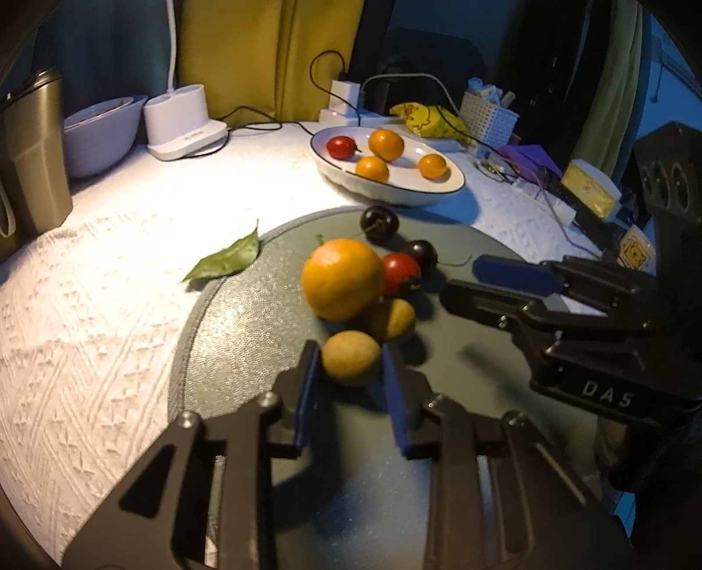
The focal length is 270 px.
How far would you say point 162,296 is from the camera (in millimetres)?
135

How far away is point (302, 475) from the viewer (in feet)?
0.305

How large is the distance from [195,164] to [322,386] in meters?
0.273

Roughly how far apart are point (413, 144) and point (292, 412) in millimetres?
357

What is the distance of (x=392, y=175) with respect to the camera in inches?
11.11

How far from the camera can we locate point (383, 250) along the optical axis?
19.7 centimetres

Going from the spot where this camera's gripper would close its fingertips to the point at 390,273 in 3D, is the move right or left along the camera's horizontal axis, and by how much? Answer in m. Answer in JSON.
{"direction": "right", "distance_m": 0.023}

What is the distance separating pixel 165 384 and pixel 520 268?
20.3 centimetres

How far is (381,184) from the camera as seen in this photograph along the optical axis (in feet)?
0.696

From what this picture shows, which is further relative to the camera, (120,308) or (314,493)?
(120,308)

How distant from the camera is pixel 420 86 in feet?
1.327

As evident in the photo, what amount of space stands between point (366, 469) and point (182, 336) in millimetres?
113

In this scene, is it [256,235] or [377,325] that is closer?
[377,325]

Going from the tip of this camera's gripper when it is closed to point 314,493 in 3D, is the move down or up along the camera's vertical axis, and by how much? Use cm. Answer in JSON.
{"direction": "down", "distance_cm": 5.5}

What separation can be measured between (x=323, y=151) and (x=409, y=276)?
19.9 cm

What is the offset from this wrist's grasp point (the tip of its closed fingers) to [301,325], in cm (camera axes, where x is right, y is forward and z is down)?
(-2.6, 1.2, -1.2)

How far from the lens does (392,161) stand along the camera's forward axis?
308 mm

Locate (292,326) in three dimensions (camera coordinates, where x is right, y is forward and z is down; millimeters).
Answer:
(-31, 141, 23)

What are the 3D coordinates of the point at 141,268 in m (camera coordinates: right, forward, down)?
(-0.142, 0.143, -0.010)

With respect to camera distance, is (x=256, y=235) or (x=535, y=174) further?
(x=535, y=174)

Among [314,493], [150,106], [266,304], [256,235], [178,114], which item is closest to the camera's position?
[314,493]

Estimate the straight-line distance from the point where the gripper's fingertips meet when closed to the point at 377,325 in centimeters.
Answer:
2.0

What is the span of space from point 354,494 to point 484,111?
59.1 centimetres

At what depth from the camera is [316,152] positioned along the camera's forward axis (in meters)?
0.236

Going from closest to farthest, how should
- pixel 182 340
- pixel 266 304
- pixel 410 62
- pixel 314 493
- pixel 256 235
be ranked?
pixel 314 493 < pixel 182 340 < pixel 266 304 < pixel 256 235 < pixel 410 62

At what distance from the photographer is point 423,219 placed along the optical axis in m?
0.237

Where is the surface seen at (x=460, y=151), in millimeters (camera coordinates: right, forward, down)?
(209, 430, -246)
